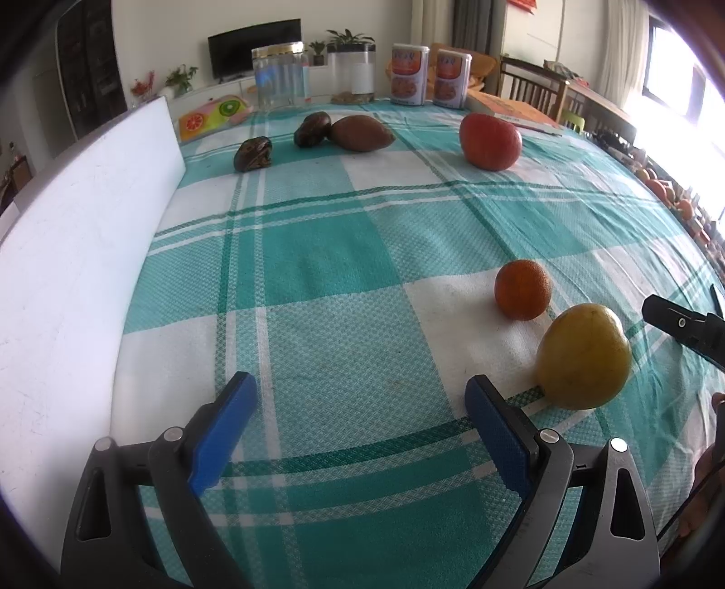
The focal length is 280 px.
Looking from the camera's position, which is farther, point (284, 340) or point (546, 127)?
point (546, 127)

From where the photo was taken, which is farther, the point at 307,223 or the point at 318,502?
the point at 307,223

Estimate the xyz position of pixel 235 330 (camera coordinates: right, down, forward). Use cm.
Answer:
(-6.2, 1.6, 13.1)

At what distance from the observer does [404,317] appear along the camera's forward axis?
137 millimetres

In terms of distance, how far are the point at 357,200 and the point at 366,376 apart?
0.13 metres

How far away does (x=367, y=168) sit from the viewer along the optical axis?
0.23 m

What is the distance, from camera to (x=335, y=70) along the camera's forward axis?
358mm

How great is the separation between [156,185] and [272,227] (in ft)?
0.43

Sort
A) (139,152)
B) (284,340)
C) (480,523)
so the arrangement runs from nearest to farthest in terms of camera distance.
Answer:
(480,523), (284,340), (139,152)

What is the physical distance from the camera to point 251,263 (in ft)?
0.53

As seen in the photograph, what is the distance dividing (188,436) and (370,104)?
515 millimetres

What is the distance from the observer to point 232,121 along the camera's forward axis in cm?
33.5

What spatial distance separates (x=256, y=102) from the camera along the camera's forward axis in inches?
14.07

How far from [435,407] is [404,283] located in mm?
68

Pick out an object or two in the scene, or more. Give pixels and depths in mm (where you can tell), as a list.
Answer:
- clear jar (278, 75)
- green-and-white checked cloth (344, 281): 151 mm
- red apple (490, 142): 217 mm
- yellow fruit (584, 356): 80 mm
- white board (90, 236)

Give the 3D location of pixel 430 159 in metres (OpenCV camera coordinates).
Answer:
(0.073, -0.142, 0.251)

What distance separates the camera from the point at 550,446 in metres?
0.06

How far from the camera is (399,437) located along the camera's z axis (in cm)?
10.2
